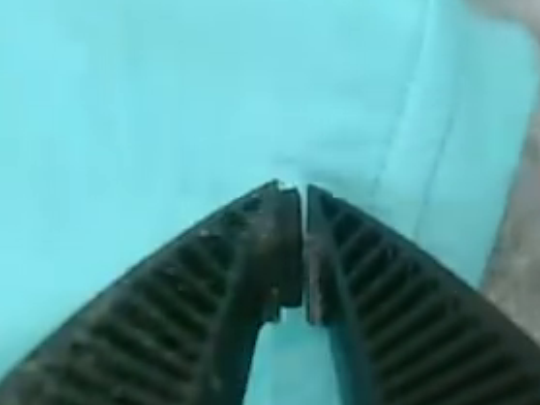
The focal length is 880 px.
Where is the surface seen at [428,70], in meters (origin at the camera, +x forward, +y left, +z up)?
(0.131, -0.024, 0.020)

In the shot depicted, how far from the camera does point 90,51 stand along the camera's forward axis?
13.3 cm

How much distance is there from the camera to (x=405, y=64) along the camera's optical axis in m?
0.131

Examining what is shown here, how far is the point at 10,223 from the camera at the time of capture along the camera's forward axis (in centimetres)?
13.8

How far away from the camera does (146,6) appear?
0.428ft

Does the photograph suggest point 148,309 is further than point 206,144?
No

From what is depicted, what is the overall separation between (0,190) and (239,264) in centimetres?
4.4

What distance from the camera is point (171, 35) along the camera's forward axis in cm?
13.2

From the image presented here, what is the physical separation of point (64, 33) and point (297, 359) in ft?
0.205

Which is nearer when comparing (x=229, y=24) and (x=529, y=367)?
(x=529, y=367)

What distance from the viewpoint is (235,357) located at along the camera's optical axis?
0.357 ft

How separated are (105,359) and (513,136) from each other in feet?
0.243

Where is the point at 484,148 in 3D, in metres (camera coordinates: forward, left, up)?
(0.137, -0.034, 0.008)

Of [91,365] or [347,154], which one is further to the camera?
[347,154]

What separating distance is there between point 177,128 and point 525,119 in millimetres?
55

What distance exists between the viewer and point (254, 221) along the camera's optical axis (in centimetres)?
12.3

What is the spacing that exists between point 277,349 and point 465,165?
42 mm

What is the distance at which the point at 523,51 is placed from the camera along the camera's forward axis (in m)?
0.136

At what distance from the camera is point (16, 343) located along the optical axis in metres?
0.140

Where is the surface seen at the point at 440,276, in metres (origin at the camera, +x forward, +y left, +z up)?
(0.110, -0.021, -0.009)
